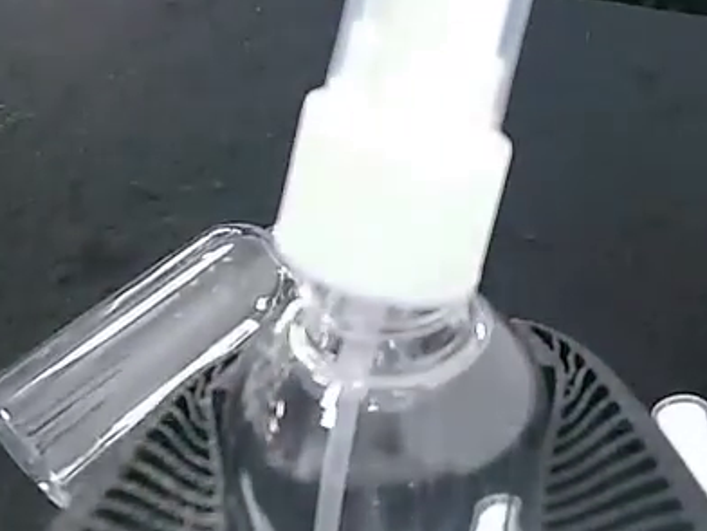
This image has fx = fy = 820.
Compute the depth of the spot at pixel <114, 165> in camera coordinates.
The range from the camera to the spot at pixel <114, 165> is 36.1 cm.
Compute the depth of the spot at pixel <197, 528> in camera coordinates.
The range from the camera to the spot at pixel <197, 528> is 9.7 cm.
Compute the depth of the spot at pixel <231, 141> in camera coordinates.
The range from the camera to the spot at pixel <231, 141> is 36.6 cm.
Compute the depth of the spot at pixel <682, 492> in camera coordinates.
The range from the camera to the spot at pixel <682, 492> is 9.0 cm.
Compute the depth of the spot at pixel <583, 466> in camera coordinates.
The range from the camera to the spot at pixel <583, 466> is 9.6 cm.
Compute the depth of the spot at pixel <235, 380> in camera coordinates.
The range from the camera to the spot at pixel <235, 380> is 10.9 cm.
